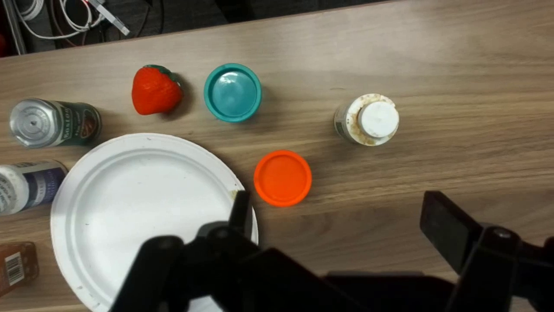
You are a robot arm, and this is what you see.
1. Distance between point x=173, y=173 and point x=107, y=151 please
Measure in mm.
About 68 mm apart.
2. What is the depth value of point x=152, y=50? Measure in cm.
33.1 cm, roughly.
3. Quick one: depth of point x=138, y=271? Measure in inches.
3.7 in.
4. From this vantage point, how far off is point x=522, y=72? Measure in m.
Somewhere near 0.312 m.
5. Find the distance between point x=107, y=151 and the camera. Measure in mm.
Its depth is about 322 mm.
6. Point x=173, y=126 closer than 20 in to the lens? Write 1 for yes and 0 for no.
1
